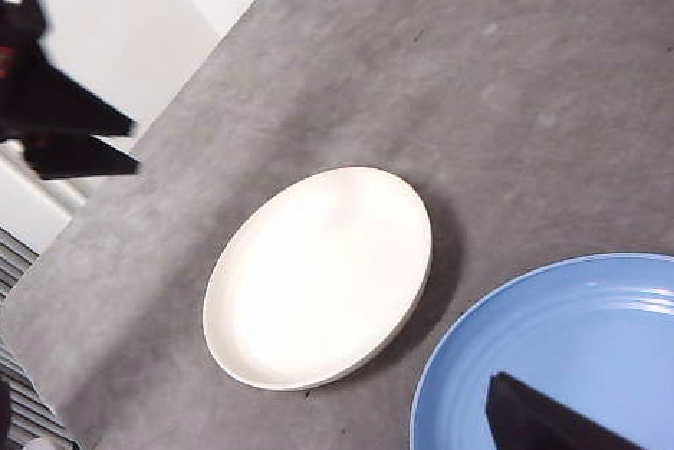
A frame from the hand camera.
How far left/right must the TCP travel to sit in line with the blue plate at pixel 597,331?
18.9 centimetres right.
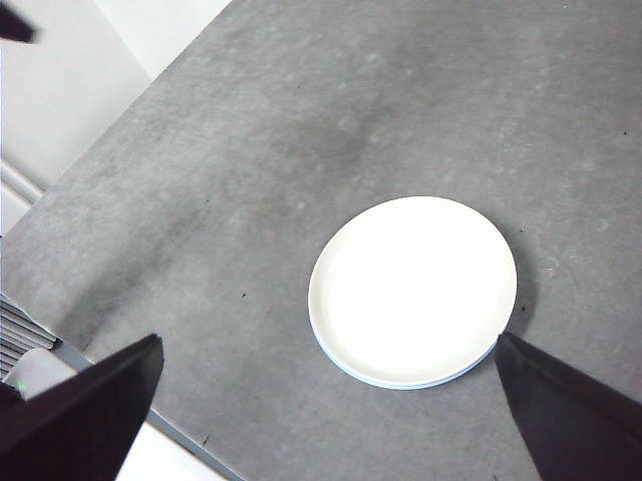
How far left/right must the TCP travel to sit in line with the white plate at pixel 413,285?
8.6 centimetres right.
